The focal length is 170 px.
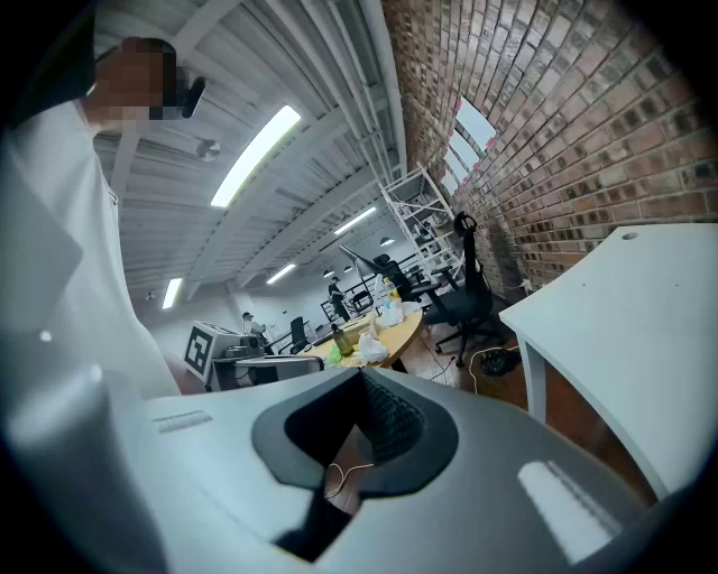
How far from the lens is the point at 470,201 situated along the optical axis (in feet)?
4.294

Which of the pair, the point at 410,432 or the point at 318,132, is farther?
the point at 318,132

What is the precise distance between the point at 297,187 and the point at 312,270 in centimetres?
267.4

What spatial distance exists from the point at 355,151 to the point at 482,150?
2.507 m

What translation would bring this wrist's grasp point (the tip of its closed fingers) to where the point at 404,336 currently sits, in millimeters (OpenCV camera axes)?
(173, 147, 515)

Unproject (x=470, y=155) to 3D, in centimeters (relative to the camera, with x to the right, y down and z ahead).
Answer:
(77.7, -92.1, 90.1)

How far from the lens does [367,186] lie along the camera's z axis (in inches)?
129.35

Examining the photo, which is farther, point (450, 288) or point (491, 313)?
point (450, 288)

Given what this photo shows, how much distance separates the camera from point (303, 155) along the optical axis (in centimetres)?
177.1

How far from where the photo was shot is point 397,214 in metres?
2.050

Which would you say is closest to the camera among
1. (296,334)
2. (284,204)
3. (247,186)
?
(247,186)

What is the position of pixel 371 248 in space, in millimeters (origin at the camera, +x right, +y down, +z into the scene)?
(305, -1031, 4698)

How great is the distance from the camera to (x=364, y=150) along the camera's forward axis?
6.711ft

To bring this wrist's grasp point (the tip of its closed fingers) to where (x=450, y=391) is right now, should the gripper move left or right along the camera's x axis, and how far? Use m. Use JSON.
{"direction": "right", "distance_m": 0.051}

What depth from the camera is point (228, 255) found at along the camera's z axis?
3.405m

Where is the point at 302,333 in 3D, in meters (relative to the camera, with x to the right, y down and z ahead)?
(-0.981, 0.815, 2.687)

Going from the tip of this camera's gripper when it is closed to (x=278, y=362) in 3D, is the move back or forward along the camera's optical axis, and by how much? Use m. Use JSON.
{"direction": "forward", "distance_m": 0.062}

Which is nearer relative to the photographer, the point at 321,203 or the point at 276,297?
the point at 321,203

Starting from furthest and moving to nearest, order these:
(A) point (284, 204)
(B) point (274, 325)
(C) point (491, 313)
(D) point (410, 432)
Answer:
(B) point (274, 325), (A) point (284, 204), (C) point (491, 313), (D) point (410, 432)

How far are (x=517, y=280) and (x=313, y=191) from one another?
11.723 ft

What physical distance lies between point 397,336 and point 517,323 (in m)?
0.426

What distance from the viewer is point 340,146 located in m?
2.266

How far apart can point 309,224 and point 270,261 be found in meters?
1.804

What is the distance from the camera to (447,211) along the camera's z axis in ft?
6.144

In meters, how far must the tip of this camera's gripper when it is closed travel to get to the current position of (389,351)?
0.507

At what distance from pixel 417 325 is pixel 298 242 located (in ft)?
14.796

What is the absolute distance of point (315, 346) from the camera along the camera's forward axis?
1151mm
